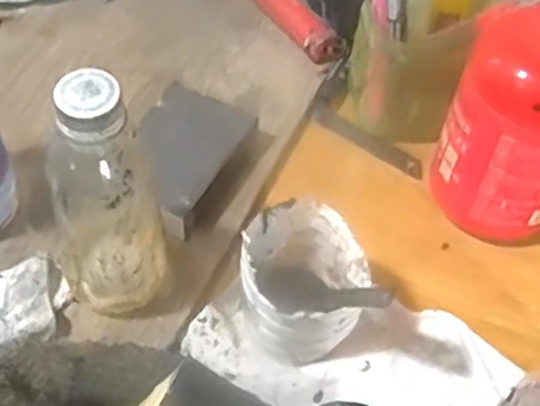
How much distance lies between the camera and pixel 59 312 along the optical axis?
0.432m

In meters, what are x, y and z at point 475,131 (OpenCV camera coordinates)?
(0.118, -0.041, 0.438)

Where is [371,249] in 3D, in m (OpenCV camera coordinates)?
(0.065, 0.031, 0.487)

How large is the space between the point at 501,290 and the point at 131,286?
9.03 inches

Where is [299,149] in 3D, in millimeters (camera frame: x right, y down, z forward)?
(21, -39, 536)

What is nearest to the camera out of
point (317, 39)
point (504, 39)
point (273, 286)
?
point (504, 39)

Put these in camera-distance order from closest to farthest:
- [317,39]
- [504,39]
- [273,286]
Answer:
1. [504,39]
2. [273,286]
3. [317,39]

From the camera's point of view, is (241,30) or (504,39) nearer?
(504,39)

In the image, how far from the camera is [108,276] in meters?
0.391

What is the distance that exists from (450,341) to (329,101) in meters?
0.214

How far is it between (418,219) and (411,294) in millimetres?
62

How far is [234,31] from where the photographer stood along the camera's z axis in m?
0.597

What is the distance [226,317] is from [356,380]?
84 mm

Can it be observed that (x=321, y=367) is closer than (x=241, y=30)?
Yes

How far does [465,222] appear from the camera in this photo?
1.574 feet

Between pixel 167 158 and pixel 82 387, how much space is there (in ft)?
0.711

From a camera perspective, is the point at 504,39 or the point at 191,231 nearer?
the point at 504,39

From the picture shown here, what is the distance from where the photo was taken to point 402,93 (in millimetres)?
533

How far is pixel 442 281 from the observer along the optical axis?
0.475 m

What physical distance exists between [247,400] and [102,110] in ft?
0.443

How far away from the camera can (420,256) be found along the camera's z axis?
0.487 metres

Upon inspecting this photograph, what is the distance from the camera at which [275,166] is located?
0.522m

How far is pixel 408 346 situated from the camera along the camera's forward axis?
17.05 inches
